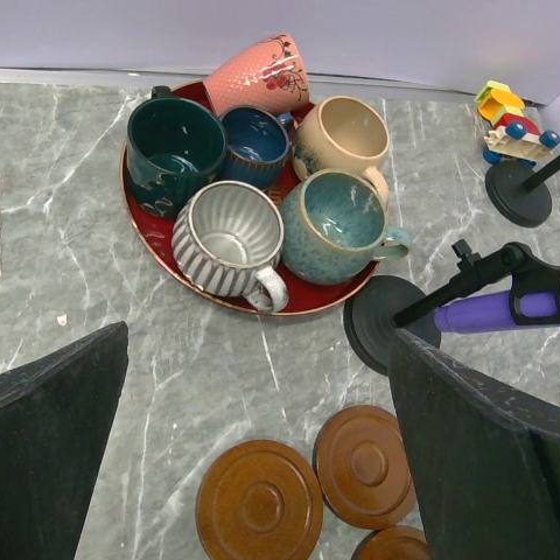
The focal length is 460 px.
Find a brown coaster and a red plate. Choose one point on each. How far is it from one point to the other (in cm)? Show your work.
Brown coaster: at (259, 506), depth ~ 38.0 cm
Red plate: at (308, 298), depth ~ 47.2 cm
Gap in the image plane ~ 17.8 cm
Depth gap = 47.2 - 38.0 = 9.2 cm
Distance = sqrt(gap in the image plane**2 + depth gap**2) = sqrt(17.8**2 + 9.2**2) = 20.0 cm
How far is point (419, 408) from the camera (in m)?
0.115
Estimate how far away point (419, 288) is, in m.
0.525
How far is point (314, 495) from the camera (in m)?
0.396
